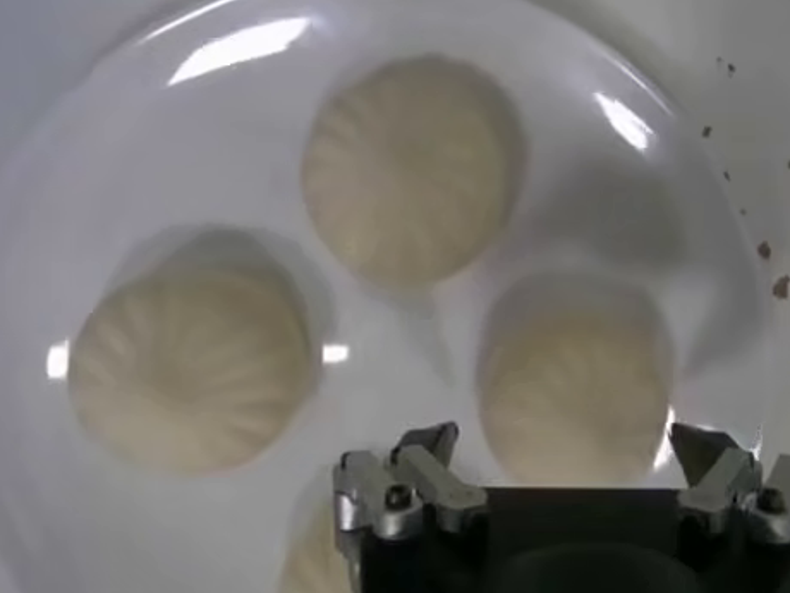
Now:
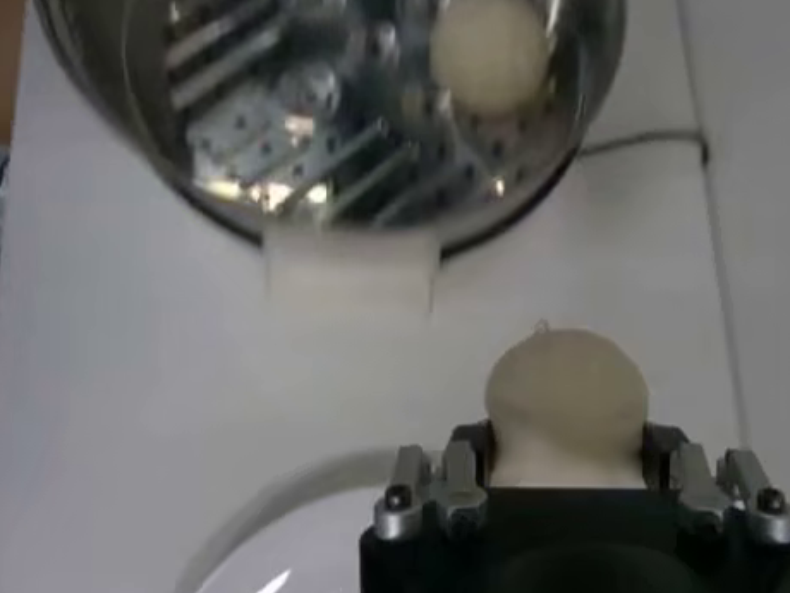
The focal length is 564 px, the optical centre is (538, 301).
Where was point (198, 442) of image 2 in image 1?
out of view
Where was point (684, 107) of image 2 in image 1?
out of view
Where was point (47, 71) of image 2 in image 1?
out of view
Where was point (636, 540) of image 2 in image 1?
on the gripper
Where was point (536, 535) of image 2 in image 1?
on the gripper
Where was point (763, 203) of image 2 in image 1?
out of view
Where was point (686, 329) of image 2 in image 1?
out of view
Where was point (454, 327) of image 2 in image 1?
out of view
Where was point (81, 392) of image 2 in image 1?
out of view
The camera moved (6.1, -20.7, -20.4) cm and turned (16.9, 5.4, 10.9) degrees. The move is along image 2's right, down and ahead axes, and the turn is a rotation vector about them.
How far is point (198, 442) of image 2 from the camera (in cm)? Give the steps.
Same point in image 1: out of view, so can't triangulate
Depth by eye ≈ 44.0 cm
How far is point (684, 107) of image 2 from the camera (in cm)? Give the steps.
Same point in image 1: out of view, so can't triangulate
Depth by eye ≈ 60.1 cm
